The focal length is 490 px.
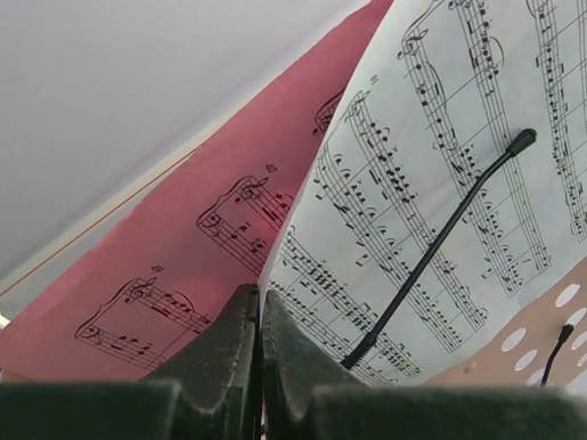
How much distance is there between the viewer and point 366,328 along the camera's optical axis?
8.24 inches

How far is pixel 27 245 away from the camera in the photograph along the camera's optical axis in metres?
0.716

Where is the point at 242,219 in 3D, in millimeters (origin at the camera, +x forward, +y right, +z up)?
(153, -16, 0)

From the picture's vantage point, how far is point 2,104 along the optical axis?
53.0cm

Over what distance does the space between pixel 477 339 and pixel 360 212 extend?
0.420ft

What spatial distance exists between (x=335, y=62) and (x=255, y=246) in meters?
0.061

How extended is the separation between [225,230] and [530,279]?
0.179m

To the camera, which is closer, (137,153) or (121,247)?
(121,247)

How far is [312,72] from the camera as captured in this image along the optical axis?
0.477 ft

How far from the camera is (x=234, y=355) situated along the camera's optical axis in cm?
8.8

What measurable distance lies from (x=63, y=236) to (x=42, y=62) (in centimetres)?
30.1

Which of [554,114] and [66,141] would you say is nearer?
[554,114]

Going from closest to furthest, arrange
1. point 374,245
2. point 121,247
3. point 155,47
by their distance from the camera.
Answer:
1. point 121,247
2. point 374,245
3. point 155,47

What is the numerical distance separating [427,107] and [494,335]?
0.507 ft

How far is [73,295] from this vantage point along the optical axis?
14.2 cm

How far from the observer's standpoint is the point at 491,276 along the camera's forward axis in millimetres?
238

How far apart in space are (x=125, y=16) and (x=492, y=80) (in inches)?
19.14

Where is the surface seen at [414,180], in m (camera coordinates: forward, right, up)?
(0.182, 0.044, 0.014)

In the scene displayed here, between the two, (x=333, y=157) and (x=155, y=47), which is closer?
(x=333, y=157)

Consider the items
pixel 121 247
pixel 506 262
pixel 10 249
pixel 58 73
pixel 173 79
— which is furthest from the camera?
pixel 10 249

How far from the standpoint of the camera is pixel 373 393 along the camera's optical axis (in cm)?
3.4

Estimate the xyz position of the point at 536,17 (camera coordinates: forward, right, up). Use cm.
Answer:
(17.2, 8.2, 6.8)

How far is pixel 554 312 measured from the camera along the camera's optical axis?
31.9 centimetres
